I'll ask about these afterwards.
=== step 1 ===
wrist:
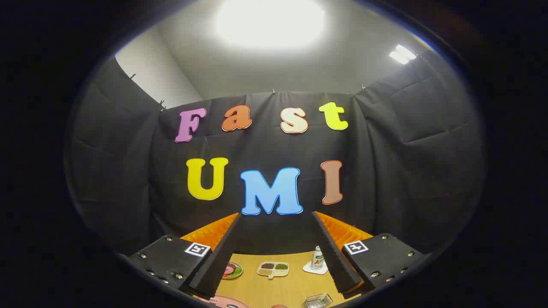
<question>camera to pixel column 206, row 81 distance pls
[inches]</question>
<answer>Roughly 50.4in.</answer>
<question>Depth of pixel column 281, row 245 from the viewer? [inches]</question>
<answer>Roughly 26.9in.</answer>
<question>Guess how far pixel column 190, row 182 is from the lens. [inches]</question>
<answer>Roughly 28.6in.</answer>
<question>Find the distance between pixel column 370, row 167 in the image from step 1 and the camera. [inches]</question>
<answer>Roughly 29.2in.</answer>
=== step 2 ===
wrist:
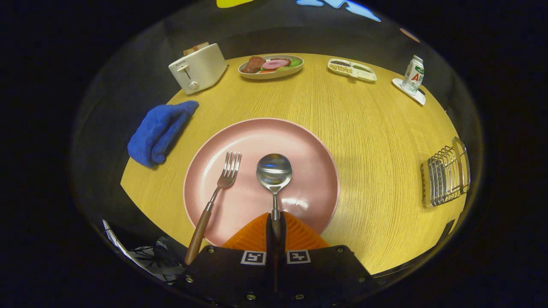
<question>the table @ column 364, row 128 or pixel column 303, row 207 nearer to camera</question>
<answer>Pixel column 303, row 207.</answer>
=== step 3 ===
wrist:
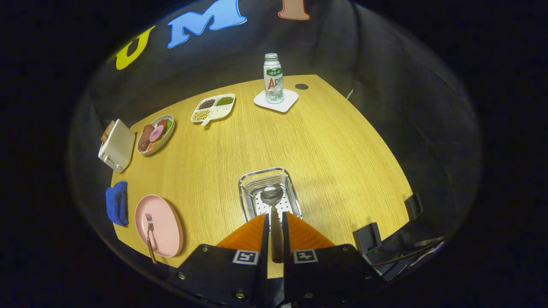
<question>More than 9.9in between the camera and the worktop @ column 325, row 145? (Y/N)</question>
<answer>Y.</answer>
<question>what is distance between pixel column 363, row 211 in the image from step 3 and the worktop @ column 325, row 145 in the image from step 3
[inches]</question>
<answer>Roughly 8.6in.</answer>
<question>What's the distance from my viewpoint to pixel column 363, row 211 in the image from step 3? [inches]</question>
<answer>Roughly 9.8in.</answer>
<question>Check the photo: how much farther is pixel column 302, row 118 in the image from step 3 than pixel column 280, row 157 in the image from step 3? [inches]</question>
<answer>Roughly 2.8in.</answer>
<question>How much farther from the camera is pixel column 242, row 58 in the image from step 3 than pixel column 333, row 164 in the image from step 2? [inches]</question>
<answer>10.8in.</answer>
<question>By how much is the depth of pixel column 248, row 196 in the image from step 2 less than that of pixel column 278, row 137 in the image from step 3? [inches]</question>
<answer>7.5in.</answer>
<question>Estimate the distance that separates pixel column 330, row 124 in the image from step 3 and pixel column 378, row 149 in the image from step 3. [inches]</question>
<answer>Roughly 7.1in.</answer>
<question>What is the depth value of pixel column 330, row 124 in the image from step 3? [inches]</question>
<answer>Roughly 15.4in.</answer>
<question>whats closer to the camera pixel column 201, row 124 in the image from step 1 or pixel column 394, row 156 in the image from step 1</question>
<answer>Pixel column 394, row 156 in the image from step 1.</answer>
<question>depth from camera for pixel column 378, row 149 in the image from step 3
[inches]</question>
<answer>Roughly 13.5in.</answer>
